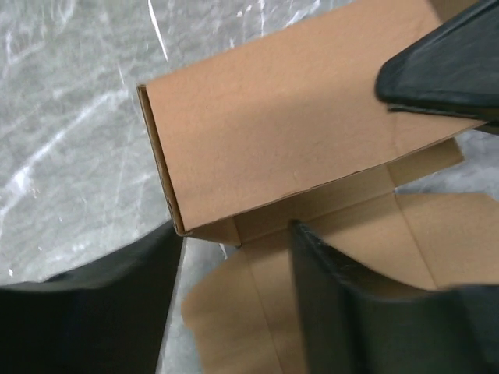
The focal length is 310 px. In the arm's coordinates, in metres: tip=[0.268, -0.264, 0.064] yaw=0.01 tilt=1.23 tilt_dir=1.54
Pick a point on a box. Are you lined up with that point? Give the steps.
Box: pixel (284, 128)
Spot straight below the gripper: (236, 225)
Gap right in the picture ≈ 0.011 m
Gap up in the picture ≈ 0.020 m
Picture right, in the arm's axes = (cos(yaw), sin(yaw)) = (cos(0.01), sin(0.01)) = (1.000, 0.010)
Picture up, in the arm's axes = (-sin(yaw), cos(yaw)) = (-0.010, 1.000)
Move = gap right · picture right + gap up · picture up = 0.011 · (1.000, 0.010) + 0.020 · (-0.010, 1.000) = (0.011, 0.020) m
New position = tip + move = (0.268, -0.264) + (0.011, 0.020) = (0.279, -0.244) m
Length of the move = √(0.011² + 0.020²) = 0.023 m
Lined up (within 0.02 m)? 0.023 ≥ 0.02, so no
